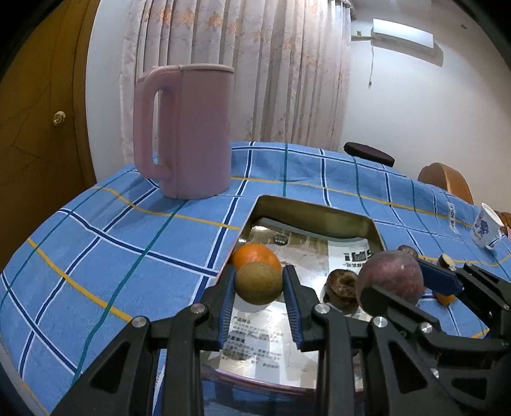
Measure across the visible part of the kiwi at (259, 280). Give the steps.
Physical size ≈ 2.5 cm
Edge pixels: (259, 261), (259, 305)
Apparent size = 305 − 261 = 44 px
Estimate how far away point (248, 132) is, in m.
1.168
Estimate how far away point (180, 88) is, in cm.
20.6
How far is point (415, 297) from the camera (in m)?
0.084
